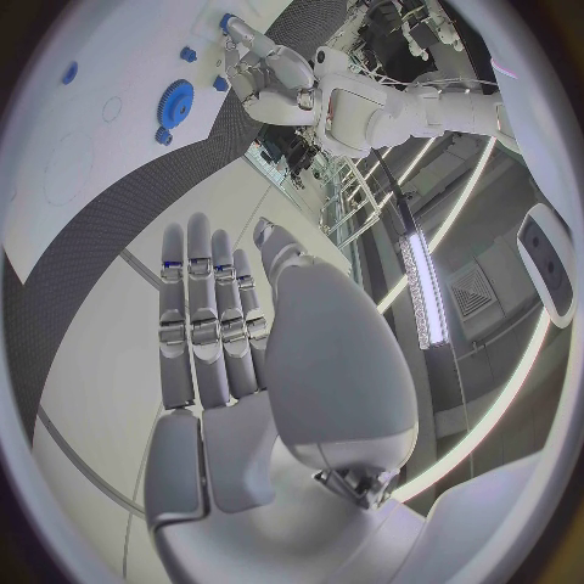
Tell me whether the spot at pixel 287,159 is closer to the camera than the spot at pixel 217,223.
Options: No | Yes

No

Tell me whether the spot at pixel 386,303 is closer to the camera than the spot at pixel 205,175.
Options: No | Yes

No

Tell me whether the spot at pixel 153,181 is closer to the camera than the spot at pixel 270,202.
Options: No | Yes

Yes

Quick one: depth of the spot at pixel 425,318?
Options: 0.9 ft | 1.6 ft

1.6 ft

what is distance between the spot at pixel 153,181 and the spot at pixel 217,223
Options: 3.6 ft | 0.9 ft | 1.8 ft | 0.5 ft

3.6 ft

